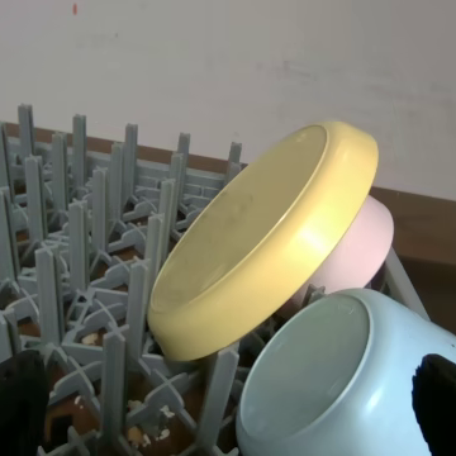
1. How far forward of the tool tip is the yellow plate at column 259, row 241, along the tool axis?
9.7 cm more.
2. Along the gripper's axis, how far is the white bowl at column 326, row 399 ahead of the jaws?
Estimated 4.0 cm.
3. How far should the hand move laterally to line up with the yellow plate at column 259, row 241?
1.3 cm right, more or less.
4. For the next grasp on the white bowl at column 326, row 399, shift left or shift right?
From what I can see, right.
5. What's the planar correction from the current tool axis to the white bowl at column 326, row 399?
Move 3.6 cm right and 5.4 cm down.
